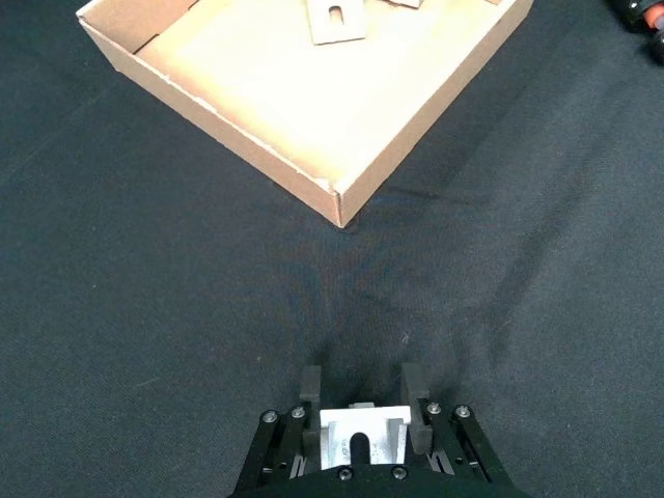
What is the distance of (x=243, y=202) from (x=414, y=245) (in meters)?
0.100

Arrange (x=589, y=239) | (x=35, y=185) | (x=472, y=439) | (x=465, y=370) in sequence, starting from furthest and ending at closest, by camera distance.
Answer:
(x=35, y=185)
(x=589, y=239)
(x=465, y=370)
(x=472, y=439)

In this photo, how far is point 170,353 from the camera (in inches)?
8.15

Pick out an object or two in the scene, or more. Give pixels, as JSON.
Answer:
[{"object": "silver angle iron", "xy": [358, 434]}]

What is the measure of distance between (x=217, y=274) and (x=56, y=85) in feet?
0.610

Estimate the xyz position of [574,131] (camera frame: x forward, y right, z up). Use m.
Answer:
(0.241, 0.145, 0.071)

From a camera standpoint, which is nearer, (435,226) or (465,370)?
(465,370)

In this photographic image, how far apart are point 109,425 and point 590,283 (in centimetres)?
25.1

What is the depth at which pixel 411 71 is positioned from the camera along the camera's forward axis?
261 millimetres

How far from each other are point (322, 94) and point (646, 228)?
0.655 feet

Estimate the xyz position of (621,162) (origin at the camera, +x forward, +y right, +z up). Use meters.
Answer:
(0.232, 0.167, 0.050)

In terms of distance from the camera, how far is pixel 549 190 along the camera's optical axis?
0.228 metres

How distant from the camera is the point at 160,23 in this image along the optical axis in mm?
280

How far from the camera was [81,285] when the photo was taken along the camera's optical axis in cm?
22.3

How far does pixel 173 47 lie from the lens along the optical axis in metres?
0.279

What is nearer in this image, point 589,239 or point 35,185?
point 589,239

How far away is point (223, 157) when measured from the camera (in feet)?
0.813

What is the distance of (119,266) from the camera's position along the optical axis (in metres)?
0.226
